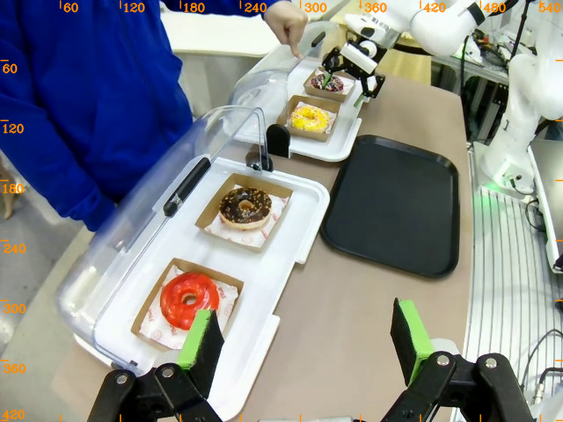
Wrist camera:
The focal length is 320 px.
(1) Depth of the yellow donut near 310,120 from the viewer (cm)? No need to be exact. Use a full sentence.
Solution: The yellow donut near 310,120 is at a depth of 73 centimeters.
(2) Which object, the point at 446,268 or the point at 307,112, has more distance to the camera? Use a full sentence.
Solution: Comparing the point at 307,112 and the point at 446,268, the more distant object is the point at 307,112.
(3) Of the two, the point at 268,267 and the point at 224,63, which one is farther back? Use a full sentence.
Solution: Of the point at 268,267 and the point at 224,63, the one sitting further away is the point at 224,63.
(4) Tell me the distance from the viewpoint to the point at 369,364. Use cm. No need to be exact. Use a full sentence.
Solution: The depth of the point at 369,364 is 42 centimeters.
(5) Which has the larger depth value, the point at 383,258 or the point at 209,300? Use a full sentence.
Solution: Of the point at 383,258 and the point at 209,300, the one with the larger depth is the point at 383,258.
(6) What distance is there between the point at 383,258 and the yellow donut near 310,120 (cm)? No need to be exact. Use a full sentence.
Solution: A straight line from the point at 383,258 to the yellow donut near 310,120 would be 37 centimeters long.
